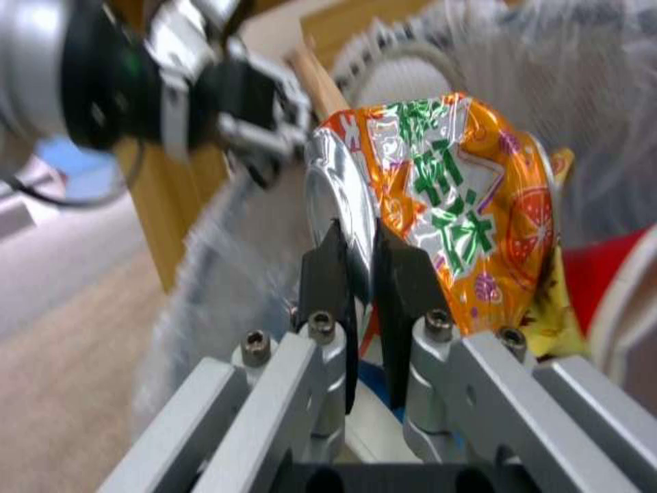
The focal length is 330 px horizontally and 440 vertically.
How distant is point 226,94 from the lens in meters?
0.176

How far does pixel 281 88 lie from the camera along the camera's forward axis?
184 mm
